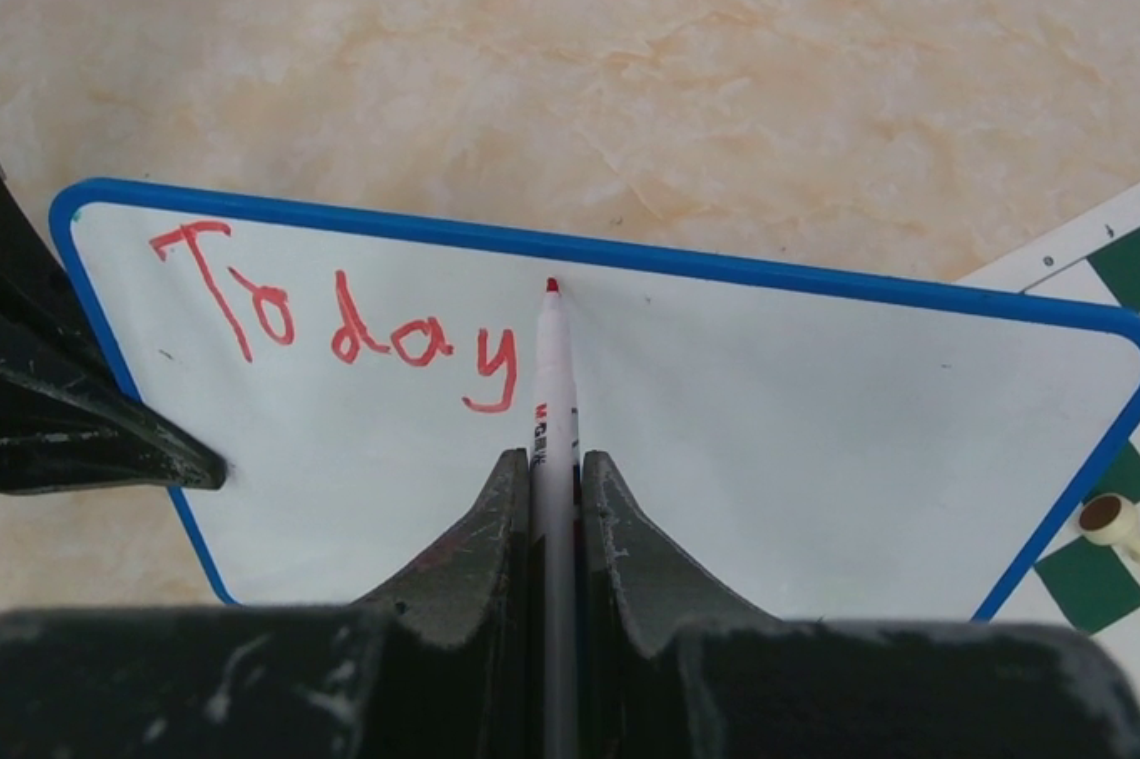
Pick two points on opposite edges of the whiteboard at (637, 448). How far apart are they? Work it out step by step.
Actual span ≈ 30.6 cm
Opposite edges: (121, 384), (1077, 503)
Apparent span = √((1077 − 121)² + (503 − 384)²) = 963 px
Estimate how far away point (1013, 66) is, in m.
0.387
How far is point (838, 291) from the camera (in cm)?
18.3
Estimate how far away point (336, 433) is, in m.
0.242
